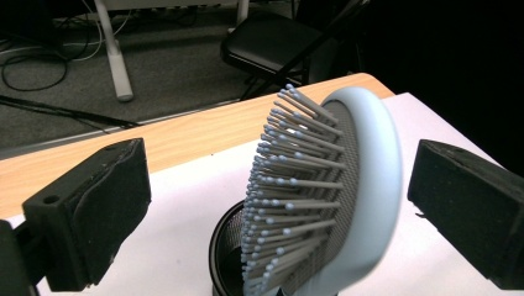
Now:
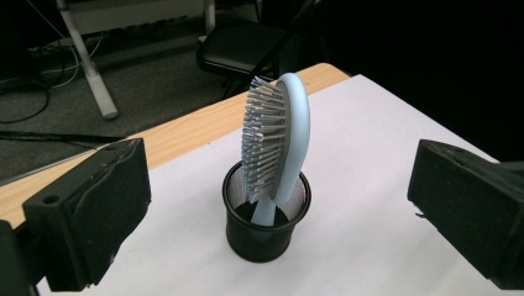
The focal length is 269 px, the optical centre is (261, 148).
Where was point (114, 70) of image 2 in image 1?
[136, 52]
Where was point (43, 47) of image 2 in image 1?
[71, 19]
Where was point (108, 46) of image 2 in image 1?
[135, 26]
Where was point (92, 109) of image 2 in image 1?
[107, 88]
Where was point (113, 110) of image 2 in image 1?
[128, 92]
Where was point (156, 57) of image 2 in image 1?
[181, 43]
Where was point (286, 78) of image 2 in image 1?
[353, 99]
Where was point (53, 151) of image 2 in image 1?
[61, 126]
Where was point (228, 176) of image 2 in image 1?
[223, 223]
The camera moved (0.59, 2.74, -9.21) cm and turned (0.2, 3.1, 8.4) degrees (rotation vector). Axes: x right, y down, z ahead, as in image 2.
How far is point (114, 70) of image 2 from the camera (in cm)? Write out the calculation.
Match in image 1: (136, 52)
Lens distortion: small
Without the rotation = (136, 52) rotated by (-0.2, -3.1, -8.4) degrees = (105, 71)
Disparity in x = 105 - 114 = -9 px, too small to triangulate
Depth ~ 155.9 cm
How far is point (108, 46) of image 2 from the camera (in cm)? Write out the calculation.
Match in image 1: (135, 26)
Lens distortion: small
Without the rotation = (135, 26) rotated by (-0.2, -3.1, -8.4) degrees = (100, 45)
Disparity in x = 100 - 108 = -8 px, too small to triangulate
Depth ~ 171.9 cm
